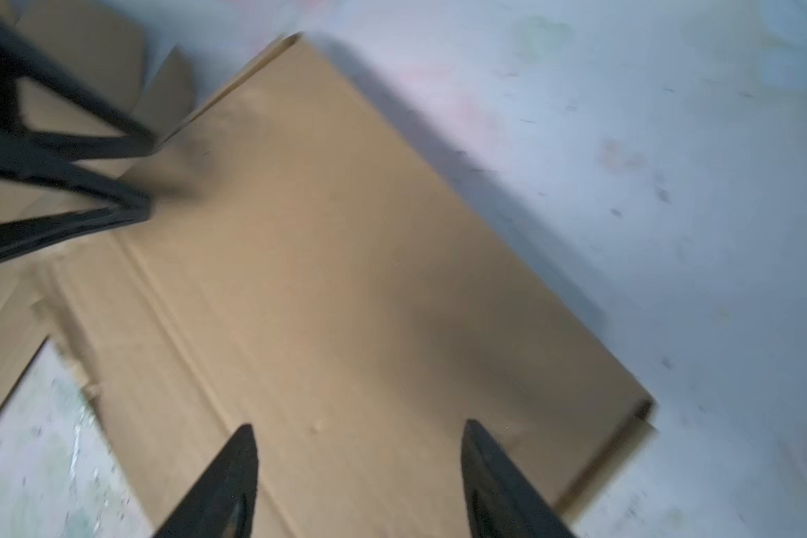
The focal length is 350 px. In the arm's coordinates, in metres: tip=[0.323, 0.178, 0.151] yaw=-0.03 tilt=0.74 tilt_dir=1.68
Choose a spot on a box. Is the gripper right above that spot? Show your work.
Box: at (316, 302)
Spot straight below the gripper: (371, 397)
Error right in the image ~ -0.028 m
Error up in the image ~ 0.042 m
Image right, in the arm's axes = (cos(yaw), sin(yaw)) = (cos(-0.03), sin(-0.03)) = (1.000, -0.030)
Image up, in the arm's axes = (-sin(yaw), cos(yaw)) = (0.030, 1.000)
Move = error right * image right + error up * image up = -0.028 * (1.000, -0.030) + 0.042 * (0.030, 1.000) = (-0.027, 0.043) m
Target = tip + move = (0.323, 0.178) + (-0.027, 0.043) = (0.296, 0.221) m
Length of the move = sqrt((-0.027)**2 + 0.043**2) = 0.051 m
Lined up (within 0.02 m)? 0.051 >= 0.02, so no
